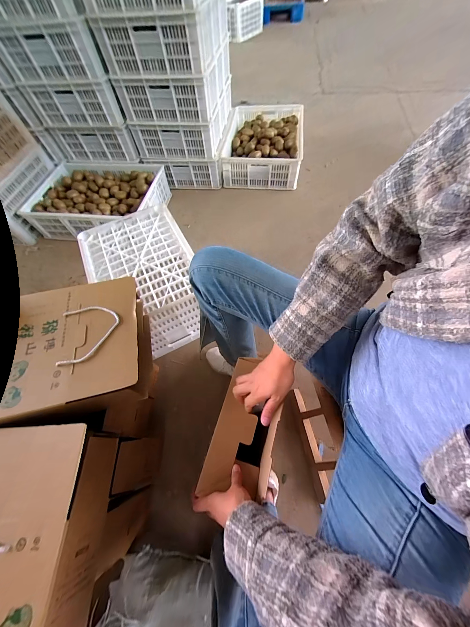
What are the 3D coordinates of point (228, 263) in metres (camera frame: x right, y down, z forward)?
(-0.013, -0.097, 0.453)

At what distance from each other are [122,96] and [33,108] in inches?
18.06

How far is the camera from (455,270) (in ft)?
0.64

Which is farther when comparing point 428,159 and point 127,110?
point 127,110

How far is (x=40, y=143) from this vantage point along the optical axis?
3.822 feet

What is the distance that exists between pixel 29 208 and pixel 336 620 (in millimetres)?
1607

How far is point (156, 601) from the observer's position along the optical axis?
50.0 cm

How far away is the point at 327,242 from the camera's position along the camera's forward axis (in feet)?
1.24

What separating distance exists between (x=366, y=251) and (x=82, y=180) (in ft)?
4.81

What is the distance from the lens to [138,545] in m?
0.62

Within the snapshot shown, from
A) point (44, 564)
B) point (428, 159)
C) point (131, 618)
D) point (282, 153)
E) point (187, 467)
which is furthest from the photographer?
point (282, 153)

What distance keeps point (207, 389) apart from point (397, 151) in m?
1.71

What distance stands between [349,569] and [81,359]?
0.53 m

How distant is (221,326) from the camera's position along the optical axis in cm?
57.1

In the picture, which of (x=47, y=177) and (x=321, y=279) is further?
(x=47, y=177)

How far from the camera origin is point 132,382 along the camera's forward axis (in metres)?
0.45

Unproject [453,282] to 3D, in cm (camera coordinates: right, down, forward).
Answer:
(18.6, -2.6, 19.7)

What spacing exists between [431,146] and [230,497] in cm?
55.4

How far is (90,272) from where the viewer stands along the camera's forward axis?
775mm

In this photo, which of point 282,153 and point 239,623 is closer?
point 239,623

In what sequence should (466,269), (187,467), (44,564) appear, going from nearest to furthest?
(466,269) → (44,564) → (187,467)

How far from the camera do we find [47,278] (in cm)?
112.5

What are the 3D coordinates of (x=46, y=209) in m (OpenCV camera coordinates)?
(-0.924, -0.508, 1.132)
